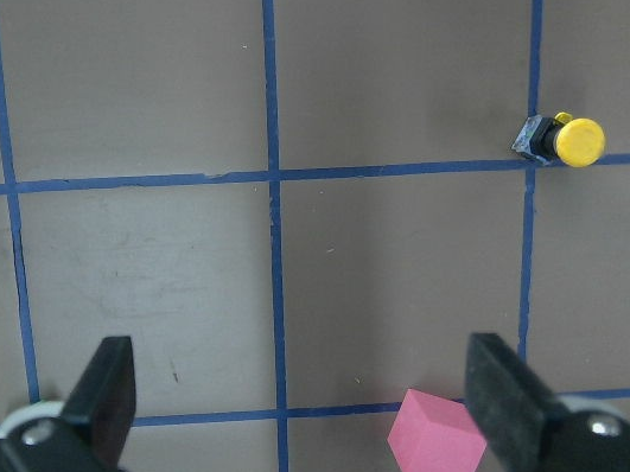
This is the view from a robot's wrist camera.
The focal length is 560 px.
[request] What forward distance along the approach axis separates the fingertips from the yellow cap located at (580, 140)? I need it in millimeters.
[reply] 294 mm
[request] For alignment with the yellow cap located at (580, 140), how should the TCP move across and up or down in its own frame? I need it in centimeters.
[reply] right: 23.4 cm; up: 3.5 cm
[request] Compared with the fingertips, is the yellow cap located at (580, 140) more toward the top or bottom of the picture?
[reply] top
